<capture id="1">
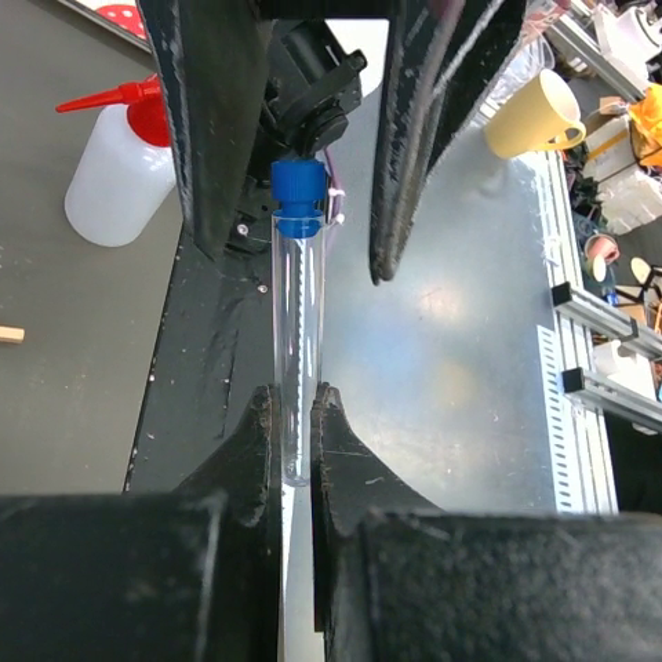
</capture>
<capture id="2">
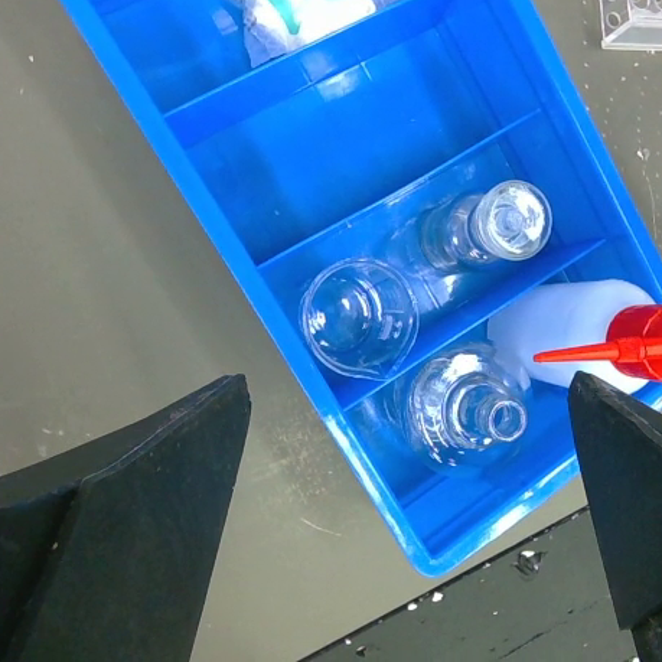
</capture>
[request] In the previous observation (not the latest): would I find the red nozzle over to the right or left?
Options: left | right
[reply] left
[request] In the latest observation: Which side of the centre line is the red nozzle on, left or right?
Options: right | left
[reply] right
